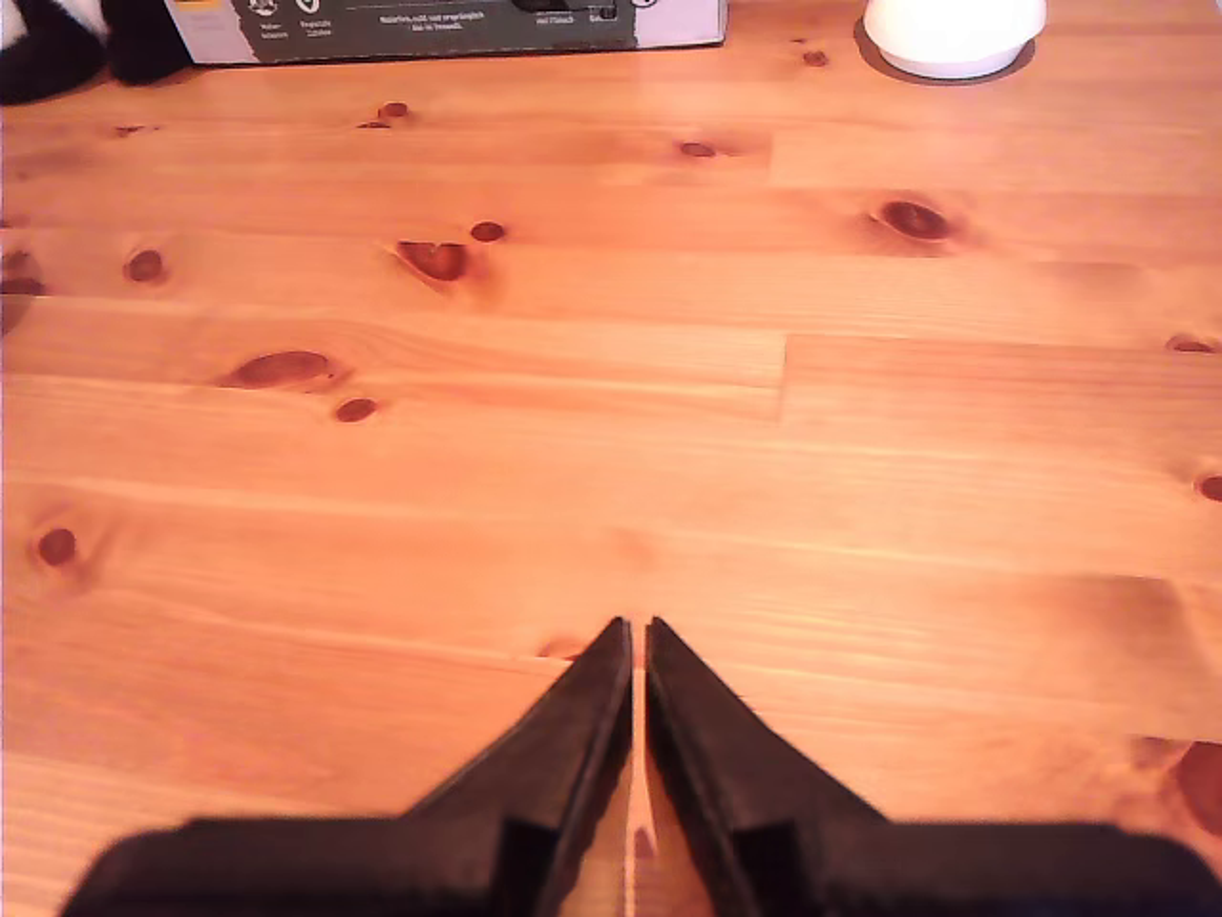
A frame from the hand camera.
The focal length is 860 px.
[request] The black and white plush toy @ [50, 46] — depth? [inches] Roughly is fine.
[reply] About 20 inches
